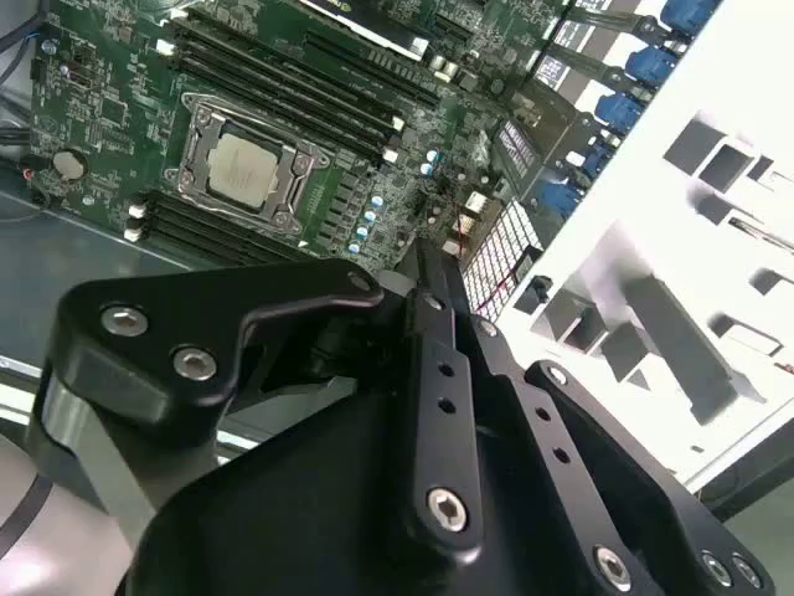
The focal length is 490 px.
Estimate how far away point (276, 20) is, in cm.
29.2
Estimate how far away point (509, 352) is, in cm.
12.5
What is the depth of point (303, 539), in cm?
6.0
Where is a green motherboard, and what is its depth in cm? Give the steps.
Location: (218, 130)
Endpoints: (32, 135), (493, 135)
Size in the image = 493 - 32 = 461 px
True size ≈ 31.3 cm
Distance from the camera = focal length * true size / size in the image = 490 * 31.3 / 461 = 33.3 cm
